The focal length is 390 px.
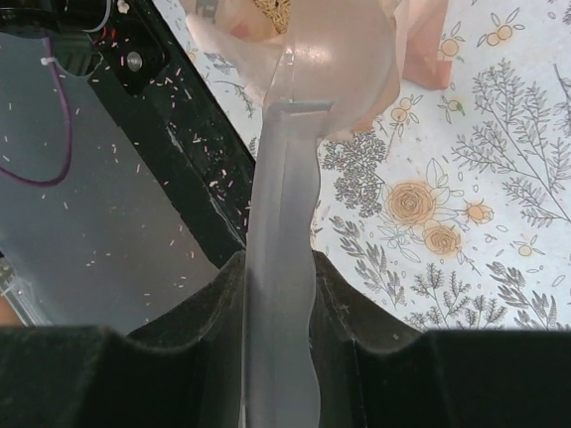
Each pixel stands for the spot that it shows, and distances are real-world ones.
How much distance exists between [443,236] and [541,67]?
0.15 m

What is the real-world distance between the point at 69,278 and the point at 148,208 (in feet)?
0.74

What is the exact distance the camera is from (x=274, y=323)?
0.12 metres

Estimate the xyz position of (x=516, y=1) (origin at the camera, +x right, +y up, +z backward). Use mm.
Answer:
(161, 148, -267)

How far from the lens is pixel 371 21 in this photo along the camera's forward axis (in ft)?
0.43

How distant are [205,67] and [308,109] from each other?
284mm

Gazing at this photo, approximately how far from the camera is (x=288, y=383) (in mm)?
114

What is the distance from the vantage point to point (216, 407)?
0.236 ft

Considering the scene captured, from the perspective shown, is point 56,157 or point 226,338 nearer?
point 226,338

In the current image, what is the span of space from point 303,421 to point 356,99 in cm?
10.3

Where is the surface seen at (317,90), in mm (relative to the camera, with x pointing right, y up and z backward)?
(11, 41, -131)

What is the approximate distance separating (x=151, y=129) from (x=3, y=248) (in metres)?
0.41

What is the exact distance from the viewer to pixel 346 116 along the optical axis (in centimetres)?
13.6

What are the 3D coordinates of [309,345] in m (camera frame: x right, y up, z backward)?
(0.007, -0.041, -0.121)

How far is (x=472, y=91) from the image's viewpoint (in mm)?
296

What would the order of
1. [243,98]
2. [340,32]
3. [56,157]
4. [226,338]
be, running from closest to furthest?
[226,338] → [340,32] → [243,98] → [56,157]

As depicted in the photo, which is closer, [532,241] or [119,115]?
[532,241]

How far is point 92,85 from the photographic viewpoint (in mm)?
446

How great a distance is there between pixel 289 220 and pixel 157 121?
344mm

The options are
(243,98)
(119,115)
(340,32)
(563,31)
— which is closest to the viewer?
(340,32)

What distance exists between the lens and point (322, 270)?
120mm

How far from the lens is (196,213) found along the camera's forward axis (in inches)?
17.45

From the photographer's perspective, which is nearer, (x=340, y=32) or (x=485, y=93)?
(x=340, y=32)
